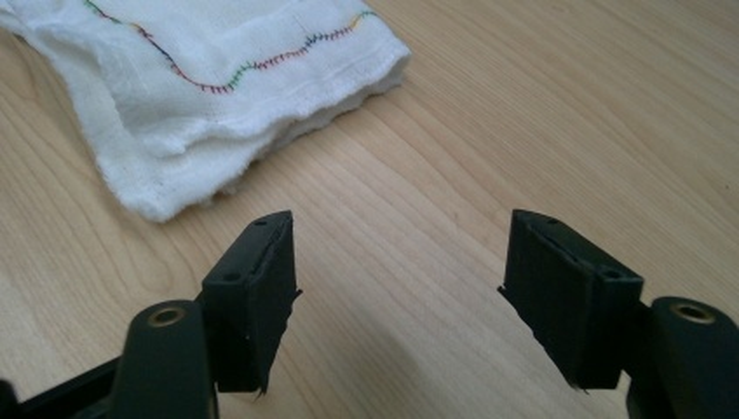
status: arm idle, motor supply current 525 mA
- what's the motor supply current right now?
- 525 mA
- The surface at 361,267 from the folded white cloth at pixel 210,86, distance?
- roughly 94 mm
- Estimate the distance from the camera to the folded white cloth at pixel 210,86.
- roughly 151 mm
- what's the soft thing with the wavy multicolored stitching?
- a folded white cloth
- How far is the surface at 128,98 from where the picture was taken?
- roughly 131 mm
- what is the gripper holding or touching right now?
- nothing, it's empty
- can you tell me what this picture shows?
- a folded white cloth with colorful stitching lies on a light wood-grain surface, with the two black fingers of an open gripper in front of it.
